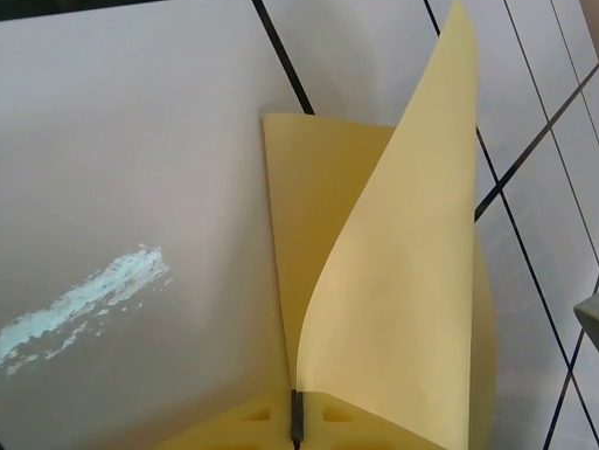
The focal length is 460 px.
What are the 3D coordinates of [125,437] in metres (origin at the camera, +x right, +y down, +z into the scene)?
(-0.030, 0.037, 0.078)

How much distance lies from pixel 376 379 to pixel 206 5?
96 millimetres

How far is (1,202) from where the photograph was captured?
0.238 feet

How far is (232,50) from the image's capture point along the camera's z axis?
0.376 feet

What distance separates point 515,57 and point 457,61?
7.12 inches

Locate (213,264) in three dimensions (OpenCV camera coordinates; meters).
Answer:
(-0.018, 0.008, 0.097)

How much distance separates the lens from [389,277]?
107mm

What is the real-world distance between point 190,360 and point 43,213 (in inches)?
1.50

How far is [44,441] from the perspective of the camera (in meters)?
0.069

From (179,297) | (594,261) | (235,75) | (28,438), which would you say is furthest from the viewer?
(594,261)

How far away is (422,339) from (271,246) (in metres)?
0.042

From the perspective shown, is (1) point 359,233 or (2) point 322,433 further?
(1) point 359,233

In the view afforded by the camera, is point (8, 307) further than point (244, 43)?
No

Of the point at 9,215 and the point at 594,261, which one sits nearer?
the point at 9,215

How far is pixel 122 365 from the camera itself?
80 mm

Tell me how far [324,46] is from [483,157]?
0.100 meters

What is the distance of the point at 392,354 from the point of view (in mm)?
106

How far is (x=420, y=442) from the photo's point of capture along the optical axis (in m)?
0.069

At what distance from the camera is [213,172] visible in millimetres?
102

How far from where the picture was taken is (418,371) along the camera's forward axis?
0.107 metres

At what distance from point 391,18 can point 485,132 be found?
71 millimetres

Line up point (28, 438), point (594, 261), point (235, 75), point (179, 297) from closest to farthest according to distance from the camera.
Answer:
point (28, 438), point (179, 297), point (235, 75), point (594, 261)

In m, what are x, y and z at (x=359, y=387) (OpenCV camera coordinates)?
(0.013, 0.036, 0.102)
